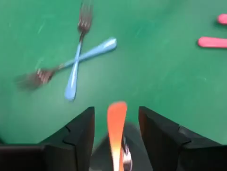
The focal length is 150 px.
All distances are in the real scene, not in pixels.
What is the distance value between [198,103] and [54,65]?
0.258 metres

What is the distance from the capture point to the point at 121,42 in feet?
0.925

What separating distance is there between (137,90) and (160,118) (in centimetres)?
17.7

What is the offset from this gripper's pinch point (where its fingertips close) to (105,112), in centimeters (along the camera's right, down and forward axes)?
(-1.6, 2.3, 13.6)

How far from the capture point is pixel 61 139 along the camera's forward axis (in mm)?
61

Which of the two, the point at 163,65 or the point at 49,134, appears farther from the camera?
the point at 163,65

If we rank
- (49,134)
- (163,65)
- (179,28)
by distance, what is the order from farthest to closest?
(179,28), (163,65), (49,134)

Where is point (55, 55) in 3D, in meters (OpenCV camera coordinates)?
(-0.100, -0.051, 0.256)

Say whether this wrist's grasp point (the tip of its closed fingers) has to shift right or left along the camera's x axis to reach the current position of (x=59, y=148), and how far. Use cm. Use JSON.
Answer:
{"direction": "left", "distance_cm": 1.8}

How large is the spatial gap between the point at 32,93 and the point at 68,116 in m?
0.067

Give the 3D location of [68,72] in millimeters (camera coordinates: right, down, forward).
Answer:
(-76, -21, 252)

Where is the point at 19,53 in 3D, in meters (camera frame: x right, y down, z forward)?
(-0.159, -0.054, 0.247)

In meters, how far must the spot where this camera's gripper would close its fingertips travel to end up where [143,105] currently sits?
0.157

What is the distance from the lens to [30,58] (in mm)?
248

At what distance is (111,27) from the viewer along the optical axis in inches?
11.28

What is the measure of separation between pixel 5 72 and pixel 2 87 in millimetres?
25

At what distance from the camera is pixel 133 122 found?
0.818 ft

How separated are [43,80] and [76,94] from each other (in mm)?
56

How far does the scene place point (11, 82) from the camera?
0.765ft

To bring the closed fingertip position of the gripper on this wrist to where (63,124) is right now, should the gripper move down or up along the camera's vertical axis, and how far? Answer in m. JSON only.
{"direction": "down", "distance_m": 0.040}

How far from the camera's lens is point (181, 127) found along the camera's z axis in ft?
0.251

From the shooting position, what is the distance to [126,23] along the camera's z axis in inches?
11.57

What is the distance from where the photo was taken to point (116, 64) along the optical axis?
0.884ft

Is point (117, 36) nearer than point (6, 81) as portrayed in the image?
No

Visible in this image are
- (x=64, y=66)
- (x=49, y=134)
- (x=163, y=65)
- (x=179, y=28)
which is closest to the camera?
(x=49, y=134)

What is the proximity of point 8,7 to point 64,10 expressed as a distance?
10.0 cm

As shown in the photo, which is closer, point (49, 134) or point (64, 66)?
point (49, 134)
